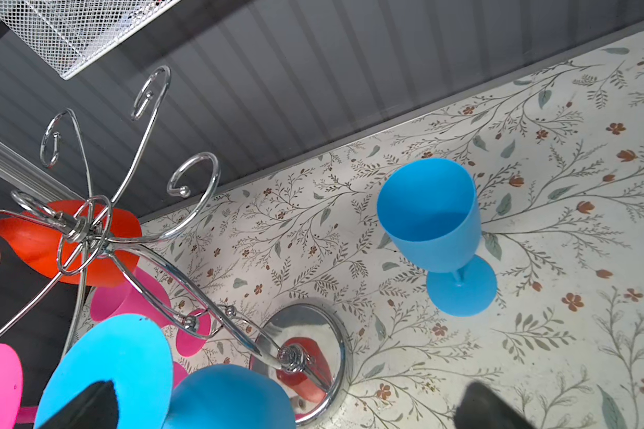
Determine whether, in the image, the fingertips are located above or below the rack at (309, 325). below
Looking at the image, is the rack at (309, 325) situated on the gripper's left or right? right
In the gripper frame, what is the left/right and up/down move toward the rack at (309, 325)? right by 3.3 centimetres / down by 25.9 centimetres
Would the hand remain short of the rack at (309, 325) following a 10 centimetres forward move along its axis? yes
